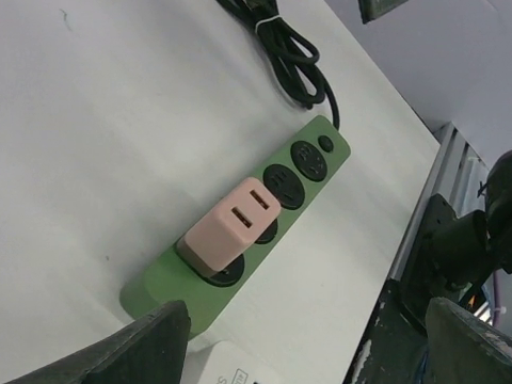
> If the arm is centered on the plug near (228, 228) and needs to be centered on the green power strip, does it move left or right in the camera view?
right
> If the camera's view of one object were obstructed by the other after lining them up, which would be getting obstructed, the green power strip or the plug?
the green power strip
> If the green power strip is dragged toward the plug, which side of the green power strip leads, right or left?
left
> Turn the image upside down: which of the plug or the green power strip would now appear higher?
the plug
